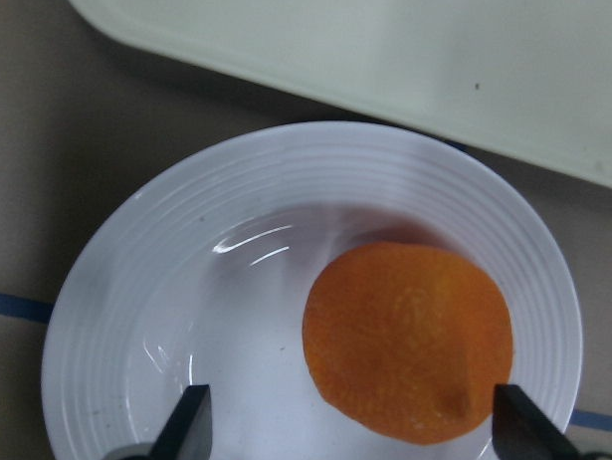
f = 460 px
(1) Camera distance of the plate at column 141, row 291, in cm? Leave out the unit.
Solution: 17.3
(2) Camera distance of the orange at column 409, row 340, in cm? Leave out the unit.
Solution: 15.4
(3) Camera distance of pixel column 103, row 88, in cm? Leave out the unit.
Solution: 17.9
